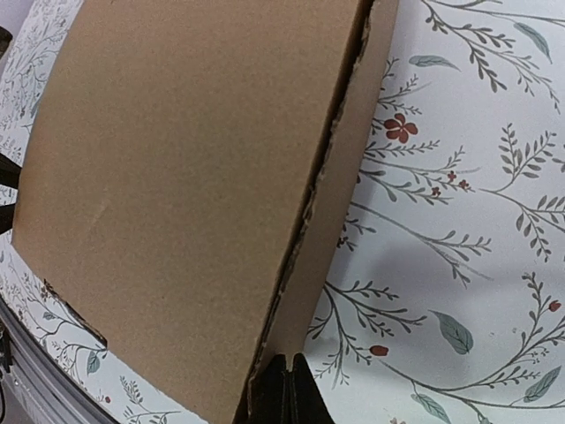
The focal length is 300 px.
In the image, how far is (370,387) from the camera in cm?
12.0

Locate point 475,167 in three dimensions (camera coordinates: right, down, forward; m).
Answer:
(0.083, -0.019, 0.112)

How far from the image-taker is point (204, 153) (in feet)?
0.283

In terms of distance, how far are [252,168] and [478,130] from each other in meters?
0.103

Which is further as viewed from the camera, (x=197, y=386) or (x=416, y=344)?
(x=416, y=344)

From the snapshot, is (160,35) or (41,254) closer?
(160,35)

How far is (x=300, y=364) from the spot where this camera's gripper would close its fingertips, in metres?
0.009

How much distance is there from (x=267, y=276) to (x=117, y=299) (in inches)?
2.39

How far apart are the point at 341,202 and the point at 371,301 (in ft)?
0.156

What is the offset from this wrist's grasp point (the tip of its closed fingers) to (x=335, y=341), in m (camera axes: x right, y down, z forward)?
(0.022, 0.007, 0.035)

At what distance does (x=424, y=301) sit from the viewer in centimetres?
11.6

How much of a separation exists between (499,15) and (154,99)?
0.562 ft

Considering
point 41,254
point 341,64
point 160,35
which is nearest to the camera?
point 341,64

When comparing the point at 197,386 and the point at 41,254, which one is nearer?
the point at 197,386

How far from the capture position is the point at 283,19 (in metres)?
0.080

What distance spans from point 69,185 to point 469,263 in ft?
0.586

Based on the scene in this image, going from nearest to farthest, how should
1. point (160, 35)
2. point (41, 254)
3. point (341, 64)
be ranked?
point (341, 64), point (160, 35), point (41, 254)

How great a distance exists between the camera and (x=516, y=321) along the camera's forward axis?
100 mm

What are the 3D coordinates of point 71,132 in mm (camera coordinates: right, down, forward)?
(-100, -37, 115)

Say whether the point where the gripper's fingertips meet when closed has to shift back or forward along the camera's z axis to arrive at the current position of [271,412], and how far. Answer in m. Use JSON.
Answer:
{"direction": "back", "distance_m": 0.030}

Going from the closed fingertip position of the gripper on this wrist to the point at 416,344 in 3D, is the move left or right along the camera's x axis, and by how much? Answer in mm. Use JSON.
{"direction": "right", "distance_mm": 57}

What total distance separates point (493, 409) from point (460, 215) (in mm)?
97

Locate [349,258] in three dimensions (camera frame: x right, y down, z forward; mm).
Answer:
(29, 21, 129)

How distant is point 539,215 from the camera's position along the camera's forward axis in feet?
0.326

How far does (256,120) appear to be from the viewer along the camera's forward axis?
0.266ft

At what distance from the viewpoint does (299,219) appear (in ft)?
0.255

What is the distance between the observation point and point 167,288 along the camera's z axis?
88 millimetres
